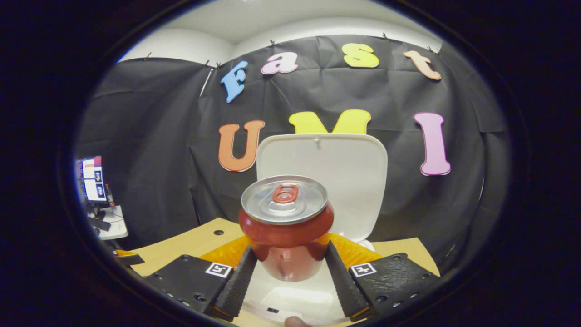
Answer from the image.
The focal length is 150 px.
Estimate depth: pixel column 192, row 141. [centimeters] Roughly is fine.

82 cm

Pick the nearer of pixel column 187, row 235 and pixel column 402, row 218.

pixel column 402, row 218

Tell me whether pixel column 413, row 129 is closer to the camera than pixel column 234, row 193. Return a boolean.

true

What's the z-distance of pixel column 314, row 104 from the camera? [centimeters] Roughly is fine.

59 cm

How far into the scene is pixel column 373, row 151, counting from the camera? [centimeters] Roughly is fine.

17 cm

